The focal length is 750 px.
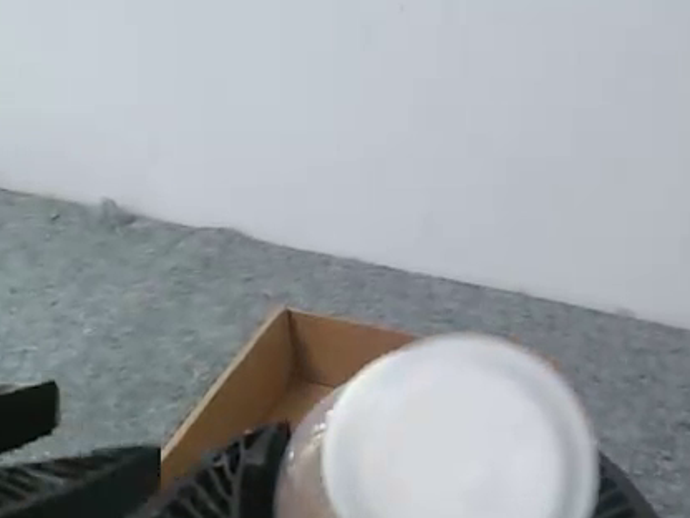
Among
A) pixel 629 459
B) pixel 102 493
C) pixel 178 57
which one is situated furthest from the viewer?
pixel 178 57

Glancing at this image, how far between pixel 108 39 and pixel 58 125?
9.8 cm

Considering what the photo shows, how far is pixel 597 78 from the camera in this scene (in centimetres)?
43.0

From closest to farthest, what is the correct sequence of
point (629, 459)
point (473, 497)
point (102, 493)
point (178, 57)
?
point (473, 497), point (102, 493), point (629, 459), point (178, 57)

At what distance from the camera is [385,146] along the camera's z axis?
1.660 feet

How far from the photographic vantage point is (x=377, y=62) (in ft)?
1.570

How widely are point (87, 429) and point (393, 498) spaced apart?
37.3cm

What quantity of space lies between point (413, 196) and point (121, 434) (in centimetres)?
24.1

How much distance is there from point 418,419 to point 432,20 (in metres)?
0.402

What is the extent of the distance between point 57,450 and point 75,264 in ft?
0.629

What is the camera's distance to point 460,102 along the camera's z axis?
0.470m

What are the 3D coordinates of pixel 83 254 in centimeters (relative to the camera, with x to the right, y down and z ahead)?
(-19.4, -0.3, 57.7)

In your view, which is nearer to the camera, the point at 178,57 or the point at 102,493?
the point at 102,493

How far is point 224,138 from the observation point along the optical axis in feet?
1.822

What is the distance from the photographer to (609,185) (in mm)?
457

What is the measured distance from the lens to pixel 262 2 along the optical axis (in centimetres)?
49.0

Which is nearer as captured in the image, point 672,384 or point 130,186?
point 672,384

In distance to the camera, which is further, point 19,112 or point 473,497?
point 19,112

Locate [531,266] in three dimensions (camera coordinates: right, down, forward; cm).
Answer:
(12.9, 0.5, 50.7)

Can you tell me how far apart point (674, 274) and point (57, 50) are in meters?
0.464

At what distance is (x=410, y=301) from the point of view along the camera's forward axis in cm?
51.4

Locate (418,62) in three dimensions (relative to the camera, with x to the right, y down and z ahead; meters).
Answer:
(0.046, -0.122, 0.467)

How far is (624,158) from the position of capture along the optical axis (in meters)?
0.446
